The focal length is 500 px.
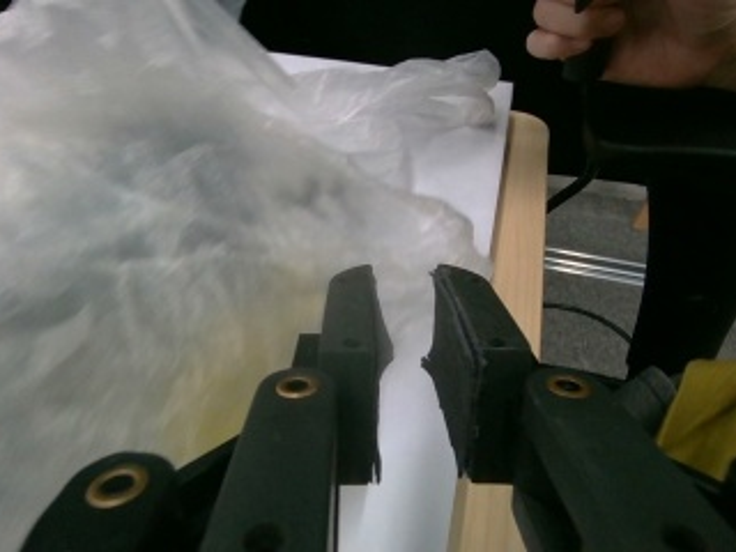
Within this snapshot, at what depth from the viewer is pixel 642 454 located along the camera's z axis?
0.180 ft

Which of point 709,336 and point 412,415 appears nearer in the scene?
point 412,415

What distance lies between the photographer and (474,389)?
0.076 meters

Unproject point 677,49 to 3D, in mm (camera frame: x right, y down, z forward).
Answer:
(168, -123, 273)

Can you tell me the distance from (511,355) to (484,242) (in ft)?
0.610

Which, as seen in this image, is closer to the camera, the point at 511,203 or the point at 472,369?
the point at 472,369

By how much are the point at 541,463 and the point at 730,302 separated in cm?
40.1

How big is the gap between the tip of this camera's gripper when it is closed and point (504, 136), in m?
0.253

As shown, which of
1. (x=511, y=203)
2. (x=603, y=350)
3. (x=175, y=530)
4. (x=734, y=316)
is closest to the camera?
(x=175, y=530)

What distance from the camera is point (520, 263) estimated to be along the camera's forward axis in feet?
0.877

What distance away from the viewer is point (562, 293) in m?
1.234

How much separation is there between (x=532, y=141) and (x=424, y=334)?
0.735 feet

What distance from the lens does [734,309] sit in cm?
38.6

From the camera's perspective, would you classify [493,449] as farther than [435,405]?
No

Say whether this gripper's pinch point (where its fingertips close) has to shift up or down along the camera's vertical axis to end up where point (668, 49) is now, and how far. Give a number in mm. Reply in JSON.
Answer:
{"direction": "up", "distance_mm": 132}

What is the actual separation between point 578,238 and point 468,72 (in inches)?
46.56

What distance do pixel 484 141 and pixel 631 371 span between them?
28.0 cm

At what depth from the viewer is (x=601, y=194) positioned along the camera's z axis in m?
1.547

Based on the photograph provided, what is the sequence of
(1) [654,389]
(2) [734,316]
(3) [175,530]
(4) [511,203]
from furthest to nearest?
1. (2) [734,316]
2. (4) [511,203]
3. (1) [654,389]
4. (3) [175,530]

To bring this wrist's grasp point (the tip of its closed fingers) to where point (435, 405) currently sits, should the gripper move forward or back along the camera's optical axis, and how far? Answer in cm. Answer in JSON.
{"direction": "forward", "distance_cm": 7.3}

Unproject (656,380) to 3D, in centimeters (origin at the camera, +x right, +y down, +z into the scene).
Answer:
(15.4, 5.6, 26.9)

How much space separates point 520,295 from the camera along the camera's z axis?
9.87 inches

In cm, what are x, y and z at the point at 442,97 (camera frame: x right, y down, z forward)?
(4.8, -11.5, 32.4)

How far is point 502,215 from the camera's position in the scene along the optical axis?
0.971 ft

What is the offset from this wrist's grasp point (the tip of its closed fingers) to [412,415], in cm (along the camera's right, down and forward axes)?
(0.9, 4.4, 7.0)

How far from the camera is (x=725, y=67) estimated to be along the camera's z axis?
11.05 inches

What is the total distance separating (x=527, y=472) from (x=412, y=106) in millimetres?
282
